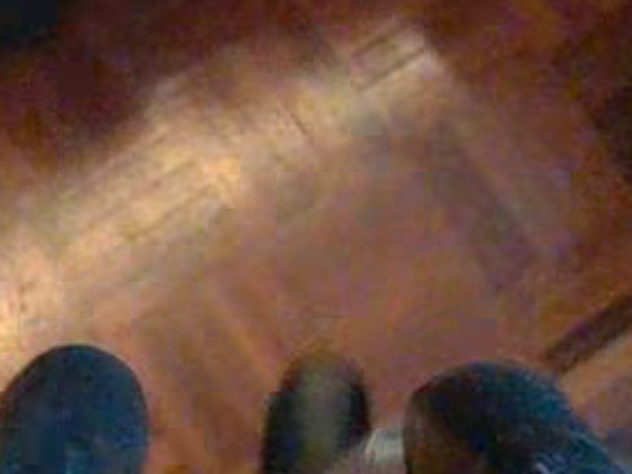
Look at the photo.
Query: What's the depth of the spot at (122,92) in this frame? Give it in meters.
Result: 0.652 m
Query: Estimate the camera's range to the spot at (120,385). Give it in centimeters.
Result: 9.2 cm
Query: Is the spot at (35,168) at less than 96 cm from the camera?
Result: yes
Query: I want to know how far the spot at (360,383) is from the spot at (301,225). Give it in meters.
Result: 0.120 m
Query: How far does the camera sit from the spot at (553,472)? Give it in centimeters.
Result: 7.6 cm
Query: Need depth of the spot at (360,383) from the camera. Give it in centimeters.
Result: 61.0 cm
